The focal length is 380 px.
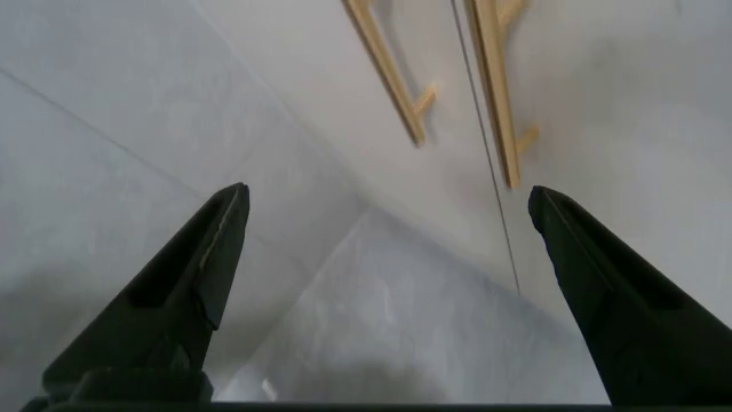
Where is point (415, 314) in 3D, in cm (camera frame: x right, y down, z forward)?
(11.2, 23.9, 80.6)

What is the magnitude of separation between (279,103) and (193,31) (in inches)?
6.86

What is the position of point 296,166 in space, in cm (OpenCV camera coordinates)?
(-13.2, -7.3, 73.3)

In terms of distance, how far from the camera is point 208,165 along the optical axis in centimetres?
61.1

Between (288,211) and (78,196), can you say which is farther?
(288,211)

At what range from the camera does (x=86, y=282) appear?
1.868 feet

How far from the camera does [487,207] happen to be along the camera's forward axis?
16.02 inches

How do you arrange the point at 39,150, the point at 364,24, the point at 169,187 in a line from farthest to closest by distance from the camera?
the point at 169,187
the point at 39,150
the point at 364,24

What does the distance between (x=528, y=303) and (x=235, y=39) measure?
2.247ft

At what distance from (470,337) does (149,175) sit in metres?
0.64

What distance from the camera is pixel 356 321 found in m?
0.85

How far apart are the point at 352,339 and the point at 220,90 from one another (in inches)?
22.95

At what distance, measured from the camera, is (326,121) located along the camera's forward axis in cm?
56.1

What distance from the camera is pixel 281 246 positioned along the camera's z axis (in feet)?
2.66

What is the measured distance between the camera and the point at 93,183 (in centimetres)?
51.1

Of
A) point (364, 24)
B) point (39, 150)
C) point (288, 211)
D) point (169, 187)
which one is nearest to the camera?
point (364, 24)

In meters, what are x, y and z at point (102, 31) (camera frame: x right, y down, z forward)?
(-0.308, -0.203, 0.436)

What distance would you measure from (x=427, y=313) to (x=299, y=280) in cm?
31.4

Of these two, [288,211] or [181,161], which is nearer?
[181,161]

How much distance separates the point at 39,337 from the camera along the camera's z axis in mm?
560

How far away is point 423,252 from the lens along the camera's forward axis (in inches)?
33.90

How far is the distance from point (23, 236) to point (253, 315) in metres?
0.47

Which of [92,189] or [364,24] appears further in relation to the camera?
[92,189]
